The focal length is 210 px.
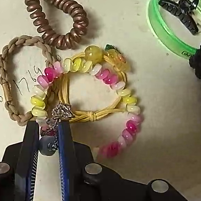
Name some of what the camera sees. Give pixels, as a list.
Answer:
- small beaded charm (52, 130)
- coiled hair ties (82, 92)

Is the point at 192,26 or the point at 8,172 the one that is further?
the point at 192,26

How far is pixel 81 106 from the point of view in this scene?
0.146m

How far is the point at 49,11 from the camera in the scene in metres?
0.160

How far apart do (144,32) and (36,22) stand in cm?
8.9

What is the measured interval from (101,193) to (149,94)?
0.334 ft

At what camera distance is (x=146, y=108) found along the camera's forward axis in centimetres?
15.5

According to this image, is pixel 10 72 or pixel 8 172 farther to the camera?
pixel 10 72

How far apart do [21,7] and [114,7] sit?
80 millimetres

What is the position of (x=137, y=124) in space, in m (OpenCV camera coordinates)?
(0.026, 0.017, 0.148)

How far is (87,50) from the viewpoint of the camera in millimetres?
145

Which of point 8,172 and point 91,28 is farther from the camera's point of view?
point 91,28

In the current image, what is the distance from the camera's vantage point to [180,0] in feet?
0.557

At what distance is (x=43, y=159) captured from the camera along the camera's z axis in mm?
134

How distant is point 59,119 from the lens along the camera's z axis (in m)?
0.134

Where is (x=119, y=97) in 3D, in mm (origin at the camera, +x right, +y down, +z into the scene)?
(13, -2, 147)

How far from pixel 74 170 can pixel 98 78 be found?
0.254ft

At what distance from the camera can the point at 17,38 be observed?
0.146 meters
